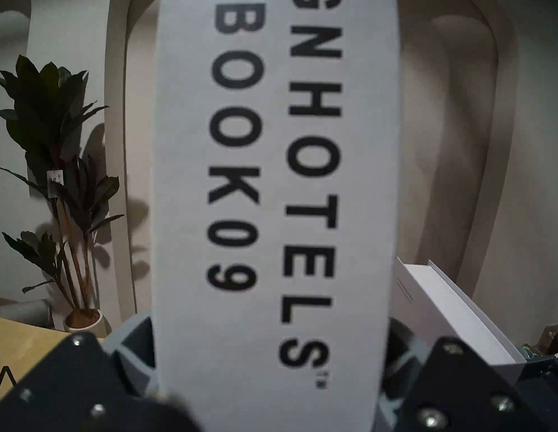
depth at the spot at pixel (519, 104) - 125.6 centimetres
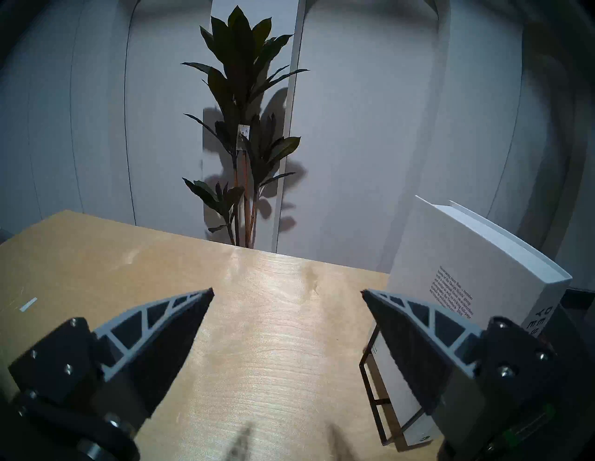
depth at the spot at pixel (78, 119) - 137.6 centimetres
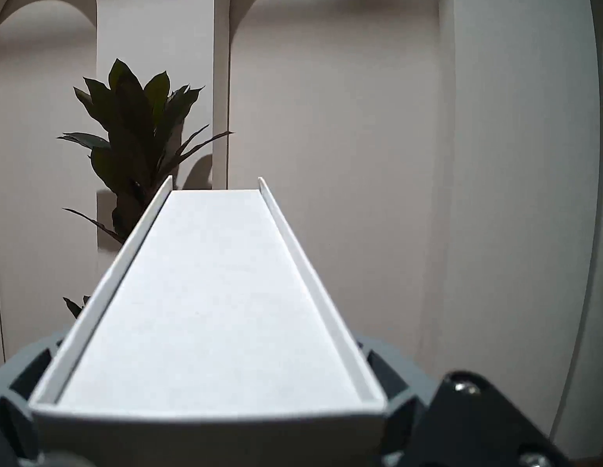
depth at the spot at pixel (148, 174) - 115.4 centimetres
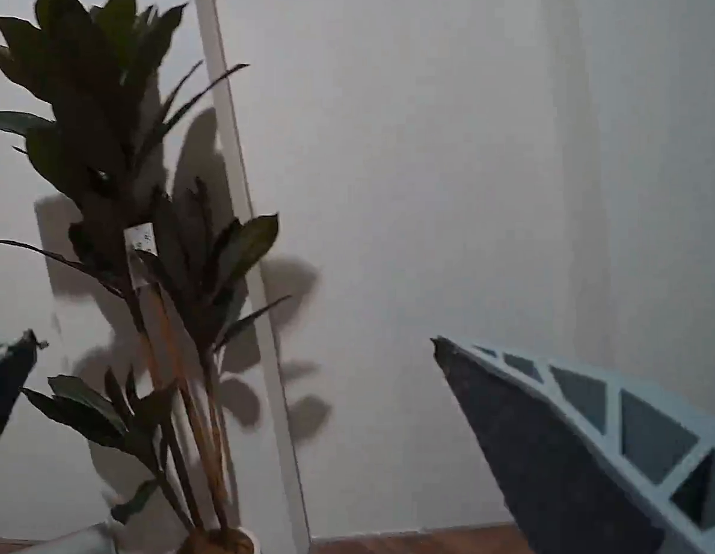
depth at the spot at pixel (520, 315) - 157.2 centimetres
